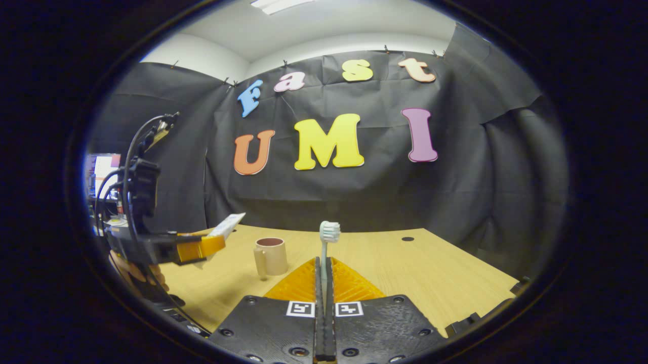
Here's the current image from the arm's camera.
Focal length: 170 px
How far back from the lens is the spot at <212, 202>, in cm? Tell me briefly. Roughly 95.2 cm.
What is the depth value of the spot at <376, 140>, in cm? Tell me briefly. Depth: 72.8 cm.
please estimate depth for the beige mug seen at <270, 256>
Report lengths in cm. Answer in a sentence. It's about 33.2 cm away.
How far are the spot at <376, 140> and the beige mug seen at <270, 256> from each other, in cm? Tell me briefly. Around 69.3 cm.
